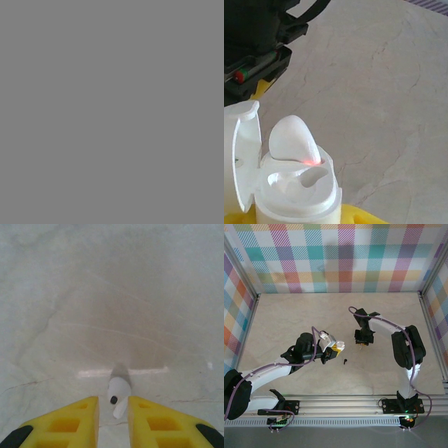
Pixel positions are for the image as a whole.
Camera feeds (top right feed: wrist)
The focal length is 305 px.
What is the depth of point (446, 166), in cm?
31.7
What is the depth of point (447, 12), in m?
0.619
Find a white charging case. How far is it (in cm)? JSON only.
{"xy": [294, 223], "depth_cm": 6.2}
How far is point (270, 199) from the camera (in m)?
0.066
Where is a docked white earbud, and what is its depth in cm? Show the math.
Location: (288, 140)
Opposite edges: (294, 115), (294, 161)
Size in the image = 161 - 115 = 46 px
Actual size ~ 1.3 cm
Distance from the camera = focal length * actual size / size in the image = 305 * 1.3 / 46 = 8.6 cm
